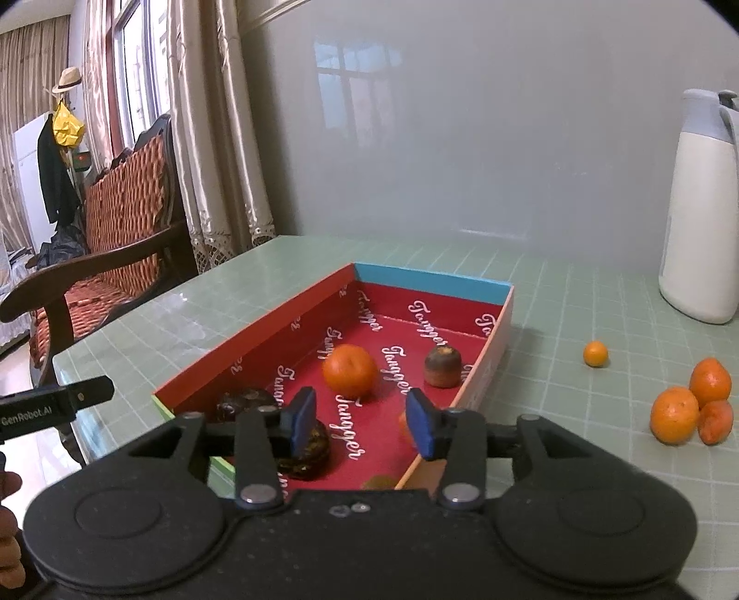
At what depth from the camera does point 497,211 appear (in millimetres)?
496

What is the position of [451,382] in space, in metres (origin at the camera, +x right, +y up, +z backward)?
(0.066, -0.051, -0.252)

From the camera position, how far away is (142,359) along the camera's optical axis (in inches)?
13.28

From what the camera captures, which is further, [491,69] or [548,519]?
[491,69]

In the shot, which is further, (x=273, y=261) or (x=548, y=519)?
(x=273, y=261)

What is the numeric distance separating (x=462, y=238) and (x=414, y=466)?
19.06 inches

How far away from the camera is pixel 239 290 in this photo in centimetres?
48.2

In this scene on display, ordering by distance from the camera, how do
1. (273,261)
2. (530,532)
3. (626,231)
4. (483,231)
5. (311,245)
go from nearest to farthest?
(530,532), (626,231), (483,231), (273,261), (311,245)

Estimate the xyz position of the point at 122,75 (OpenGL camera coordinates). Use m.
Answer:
(-1.397, 1.388, -1.227)

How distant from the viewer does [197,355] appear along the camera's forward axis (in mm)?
337

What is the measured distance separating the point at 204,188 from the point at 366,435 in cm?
67.2

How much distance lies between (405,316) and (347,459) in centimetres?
17.4

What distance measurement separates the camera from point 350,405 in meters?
0.25

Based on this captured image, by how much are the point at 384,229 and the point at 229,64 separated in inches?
20.13

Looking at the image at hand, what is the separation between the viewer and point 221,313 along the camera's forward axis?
41.9 centimetres

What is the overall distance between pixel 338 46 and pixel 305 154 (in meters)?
0.25

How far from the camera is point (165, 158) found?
0.74 m

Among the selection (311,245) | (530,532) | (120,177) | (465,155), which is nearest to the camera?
(530,532)

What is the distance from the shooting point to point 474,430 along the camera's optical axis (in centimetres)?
8.2

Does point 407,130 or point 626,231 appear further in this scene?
point 407,130

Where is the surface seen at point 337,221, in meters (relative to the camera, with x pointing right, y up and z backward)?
(-0.058, 0.197, -0.699)

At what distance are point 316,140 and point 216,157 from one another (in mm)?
238

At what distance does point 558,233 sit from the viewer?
45.1 cm
